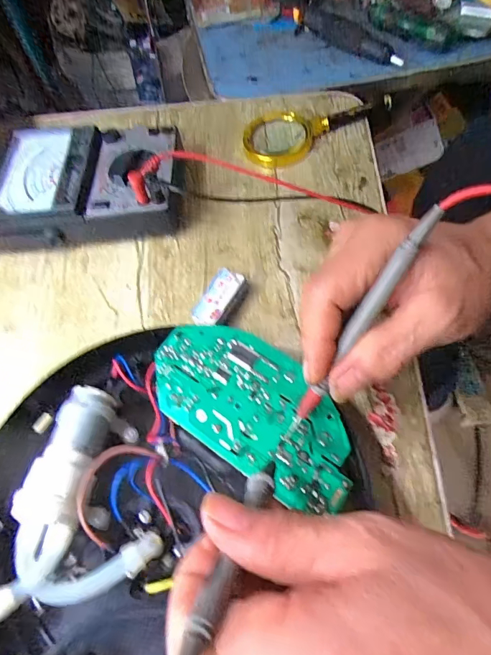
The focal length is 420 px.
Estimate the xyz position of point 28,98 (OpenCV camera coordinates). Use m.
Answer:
(-0.329, -0.348, 0.639)

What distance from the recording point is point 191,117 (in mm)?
464

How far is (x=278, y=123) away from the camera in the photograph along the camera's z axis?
433mm

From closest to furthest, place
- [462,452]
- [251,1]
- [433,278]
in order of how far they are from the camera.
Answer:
[433,278]
[251,1]
[462,452]

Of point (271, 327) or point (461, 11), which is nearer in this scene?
point (271, 327)

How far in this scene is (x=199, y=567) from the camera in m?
0.159

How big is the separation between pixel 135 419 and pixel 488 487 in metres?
0.681

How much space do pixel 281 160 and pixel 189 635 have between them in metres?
0.382

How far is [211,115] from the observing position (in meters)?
0.461

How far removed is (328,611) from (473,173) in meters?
0.763

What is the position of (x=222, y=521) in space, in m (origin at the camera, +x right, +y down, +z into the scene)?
(-0.009, 0.073, 0.159)

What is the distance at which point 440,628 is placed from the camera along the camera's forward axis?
0.378ft

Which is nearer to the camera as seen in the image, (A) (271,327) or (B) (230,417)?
(B) (230,417)

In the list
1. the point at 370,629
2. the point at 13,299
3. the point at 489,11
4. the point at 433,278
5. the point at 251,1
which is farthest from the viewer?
the point at 251,1

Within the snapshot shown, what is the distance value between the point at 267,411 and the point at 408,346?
0.095 meters

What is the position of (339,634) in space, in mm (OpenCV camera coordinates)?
(26, 85, 117)

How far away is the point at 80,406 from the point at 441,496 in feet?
0.750

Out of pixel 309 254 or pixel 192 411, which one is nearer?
pixel 192 411

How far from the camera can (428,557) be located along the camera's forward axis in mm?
134

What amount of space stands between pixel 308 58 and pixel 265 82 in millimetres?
62

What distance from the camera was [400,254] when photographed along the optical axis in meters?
0.202

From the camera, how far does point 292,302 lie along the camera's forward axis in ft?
1.118

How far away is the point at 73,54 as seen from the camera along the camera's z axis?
766 mm
